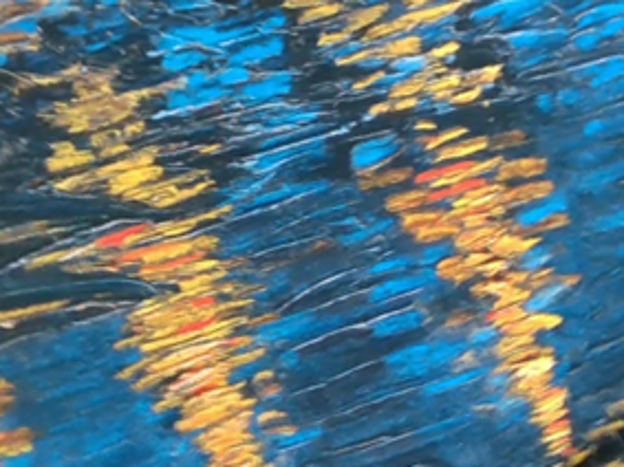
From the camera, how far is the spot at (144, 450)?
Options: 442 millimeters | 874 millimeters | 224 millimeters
442 millimeters
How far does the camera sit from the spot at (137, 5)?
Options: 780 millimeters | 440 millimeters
440 millimeters
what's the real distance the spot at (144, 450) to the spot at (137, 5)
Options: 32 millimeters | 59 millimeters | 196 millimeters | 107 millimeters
196 millimeters
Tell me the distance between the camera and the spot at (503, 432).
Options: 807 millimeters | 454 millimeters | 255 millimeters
454 millimeters
